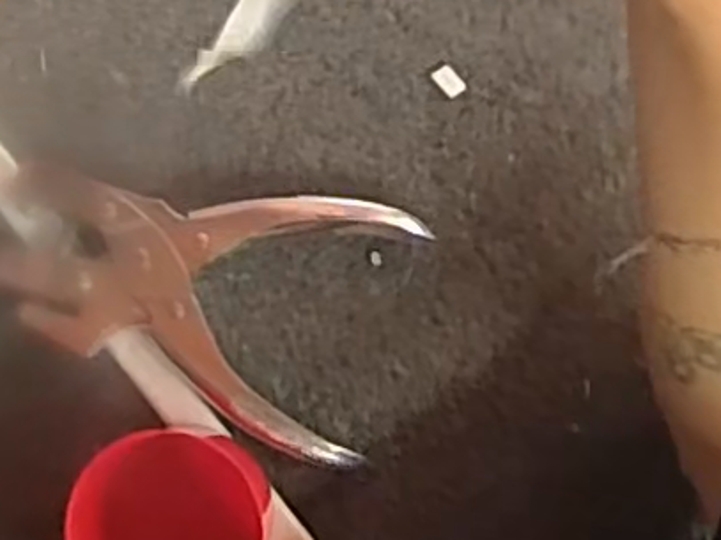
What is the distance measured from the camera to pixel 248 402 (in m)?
0.400

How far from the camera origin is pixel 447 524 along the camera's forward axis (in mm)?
416

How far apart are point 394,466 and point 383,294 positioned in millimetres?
65

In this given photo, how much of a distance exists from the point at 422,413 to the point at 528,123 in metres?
0.123

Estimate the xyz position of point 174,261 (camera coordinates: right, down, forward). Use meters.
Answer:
(-0.068, -0.003, 0.402)

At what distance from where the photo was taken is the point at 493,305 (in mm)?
437

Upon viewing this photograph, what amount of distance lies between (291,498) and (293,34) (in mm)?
182

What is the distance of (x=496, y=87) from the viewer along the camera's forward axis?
453mm

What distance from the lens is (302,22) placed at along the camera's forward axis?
0.447 meters

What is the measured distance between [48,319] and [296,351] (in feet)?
0.310

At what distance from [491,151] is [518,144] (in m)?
0.011

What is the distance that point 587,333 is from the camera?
1.433 feet

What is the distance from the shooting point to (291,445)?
398 millimetres

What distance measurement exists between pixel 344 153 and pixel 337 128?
0.010 m

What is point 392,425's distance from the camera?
422 millimetres

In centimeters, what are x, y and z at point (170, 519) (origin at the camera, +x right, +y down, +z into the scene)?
(-6.2, 8.1, 35.5)

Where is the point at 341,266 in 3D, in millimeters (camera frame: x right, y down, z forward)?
(-8, -1, 433)

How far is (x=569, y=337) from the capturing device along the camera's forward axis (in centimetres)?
43.7
